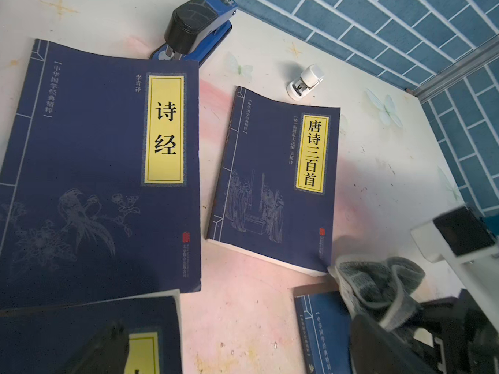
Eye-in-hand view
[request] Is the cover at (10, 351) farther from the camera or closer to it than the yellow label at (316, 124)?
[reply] closer
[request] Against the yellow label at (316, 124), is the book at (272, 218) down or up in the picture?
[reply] down
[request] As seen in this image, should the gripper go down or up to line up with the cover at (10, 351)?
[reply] down
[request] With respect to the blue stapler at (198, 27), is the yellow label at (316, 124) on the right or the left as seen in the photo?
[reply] right
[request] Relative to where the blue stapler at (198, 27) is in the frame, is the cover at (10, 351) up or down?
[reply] down
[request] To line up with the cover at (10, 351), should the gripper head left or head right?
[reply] left
